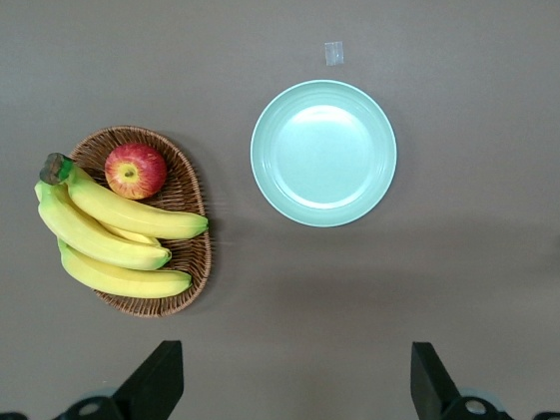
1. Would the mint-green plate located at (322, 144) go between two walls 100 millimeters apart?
nope
